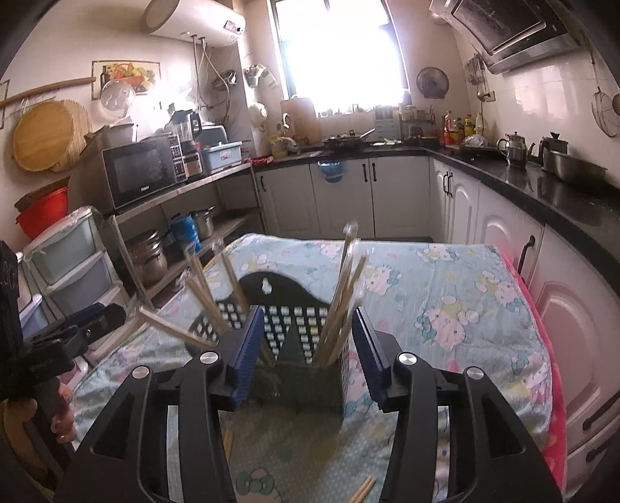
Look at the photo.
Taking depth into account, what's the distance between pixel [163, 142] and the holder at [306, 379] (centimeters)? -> That's roughly 119.9cm.
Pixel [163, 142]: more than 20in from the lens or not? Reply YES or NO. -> YES
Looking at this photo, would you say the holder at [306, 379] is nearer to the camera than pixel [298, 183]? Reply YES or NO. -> YES
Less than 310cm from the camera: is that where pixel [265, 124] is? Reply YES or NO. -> YES
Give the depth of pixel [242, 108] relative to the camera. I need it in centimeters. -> About 169.7cm from the camera.
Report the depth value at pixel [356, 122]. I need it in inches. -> 71.7in or so.
